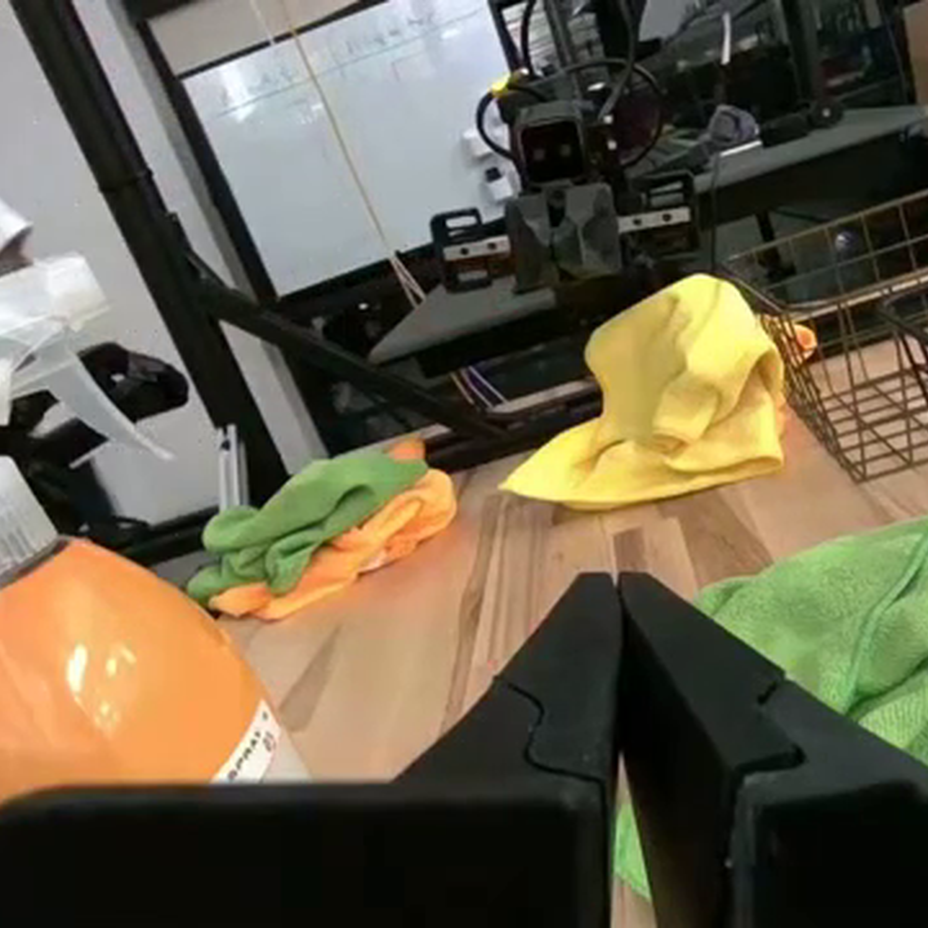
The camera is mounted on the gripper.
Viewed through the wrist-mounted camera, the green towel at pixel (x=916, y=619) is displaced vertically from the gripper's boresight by 4.5 inches down.
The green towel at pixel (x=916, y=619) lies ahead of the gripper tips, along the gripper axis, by 7.5 inches.
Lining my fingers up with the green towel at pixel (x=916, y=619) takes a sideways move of 5.3 inches right.
